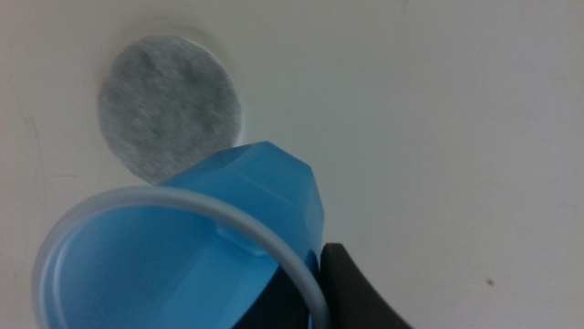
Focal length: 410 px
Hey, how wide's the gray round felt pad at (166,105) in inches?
3.3 inches
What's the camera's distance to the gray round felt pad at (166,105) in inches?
9.5 inches
